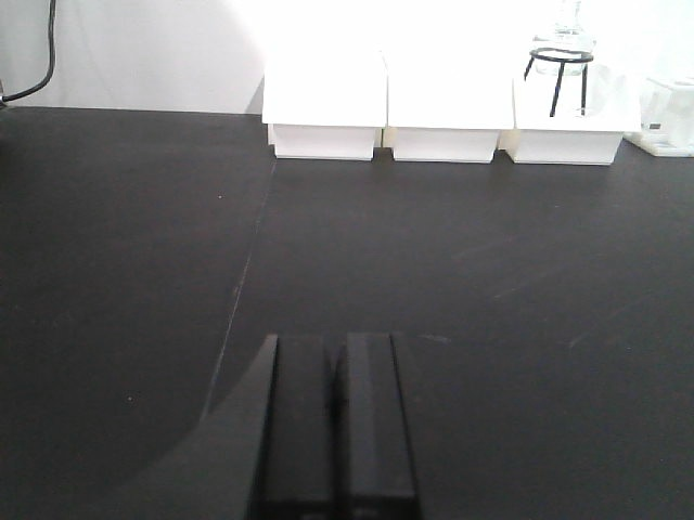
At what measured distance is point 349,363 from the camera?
0.10 meters

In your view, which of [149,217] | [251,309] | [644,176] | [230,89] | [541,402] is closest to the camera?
[541,402]

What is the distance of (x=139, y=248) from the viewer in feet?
1.60

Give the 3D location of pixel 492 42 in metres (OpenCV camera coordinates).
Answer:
(0.247, -0.298, 0.832)

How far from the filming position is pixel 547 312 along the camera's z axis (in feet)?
1.37

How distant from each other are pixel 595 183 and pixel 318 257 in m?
0.38

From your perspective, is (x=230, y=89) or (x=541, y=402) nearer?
(x=541, y=402)

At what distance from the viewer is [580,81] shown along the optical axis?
737 mm

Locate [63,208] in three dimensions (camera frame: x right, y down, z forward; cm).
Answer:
(-27.6, -2.8, 55.6)

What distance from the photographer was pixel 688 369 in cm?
36.4

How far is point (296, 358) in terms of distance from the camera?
105 mm

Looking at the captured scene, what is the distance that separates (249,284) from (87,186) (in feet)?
0.92

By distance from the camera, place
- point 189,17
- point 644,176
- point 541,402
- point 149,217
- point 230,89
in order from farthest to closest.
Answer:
point 230,89 > point 189,17 > point 644,176 > point 149,217 > point 541,402

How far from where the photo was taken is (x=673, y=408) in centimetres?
33.3

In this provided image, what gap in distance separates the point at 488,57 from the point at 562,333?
1.394 ft

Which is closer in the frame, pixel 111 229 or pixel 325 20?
pixel 111 229

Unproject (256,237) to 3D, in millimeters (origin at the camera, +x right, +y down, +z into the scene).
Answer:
(-73, 2, 513)

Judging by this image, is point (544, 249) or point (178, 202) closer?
point (544, 249)

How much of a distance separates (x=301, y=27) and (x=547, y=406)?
2.212ft

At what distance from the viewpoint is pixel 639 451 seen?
30.4cm

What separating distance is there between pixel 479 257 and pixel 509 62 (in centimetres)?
33.1

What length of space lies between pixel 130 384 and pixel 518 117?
0.54 meters

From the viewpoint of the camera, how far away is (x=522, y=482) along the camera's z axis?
0.28m
